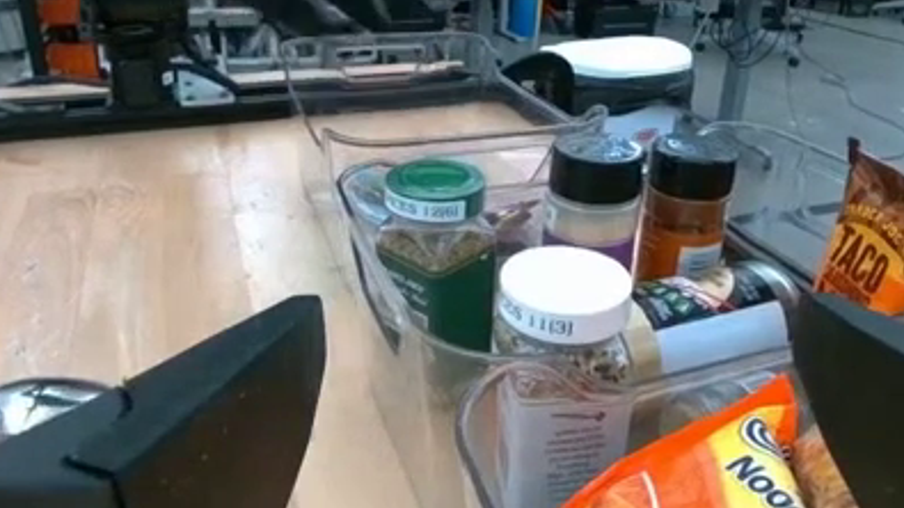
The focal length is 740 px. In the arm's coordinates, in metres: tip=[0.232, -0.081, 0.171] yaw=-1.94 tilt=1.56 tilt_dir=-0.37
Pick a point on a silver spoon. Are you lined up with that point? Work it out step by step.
Silver spoon: pixel (28, 401)
Where the gripper would land if lowered straight down: below the picture
Error right in the picture ≈ -0.221 m
Error up in the picture ≈ 0.187 m
Picture right, in the arm's axes = (cos(yaw), sin(yaw)) = (cos(-1.94), sin(-1.94)) = (-0.361, -0.933)
Picture up, in the arm's axes = (-sin(yaw), cos(yaw)) = (0.933, -0.361)
Move = error right × picture right + error up × picture up = -0.221 × (-0.361, -0.933) + 0.187 × (0.933, -0.361) = (0.254, 0.139) m
Target = tip + move = (0.232, -0.081) + (0.254, 0.139) = (0.486, 0.058) m
Distance to move = √(0.254² + 0.139²) = 0.290 m
Lined up (within 0.02 m)? 0.290 ≥ 0.02, so no
